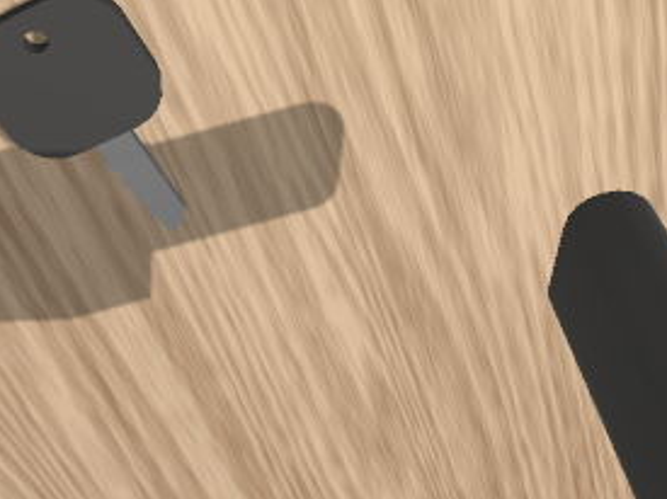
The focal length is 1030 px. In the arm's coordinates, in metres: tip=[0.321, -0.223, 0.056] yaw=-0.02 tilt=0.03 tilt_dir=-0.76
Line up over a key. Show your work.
Key: pixel (73, 85)
Where the gripper would land: (176, 107)
Offset right in the picture ≈ -0.016 m
Offset up in the picture ≈ 0.008 m
Picture right, in the arm's axes = (cos(yaw), sin(yaw)) = (cos(-0.02), sin(-0.02)) = (1.000, -0.020)
Picture up, in the arm's axes = (-sin(yaw), cos(yaw)) = (0.020, 1.000)
Move = offset right × picture right + offset up × picture up = -0.016 × (1.000, -0.020) + 0.008 × (0.020, 1.000) = (-0.016, 0.008) m
New position = tip + move = (0.321, -0.223) + (-0.016, 0.008) = (0.305, -0.215) m
Distance to move = √((-0.016)² + 0.008²) = 0.018 m
Lined up to begin with (within 0.02 m)? 0.018 < 0.02, so yes
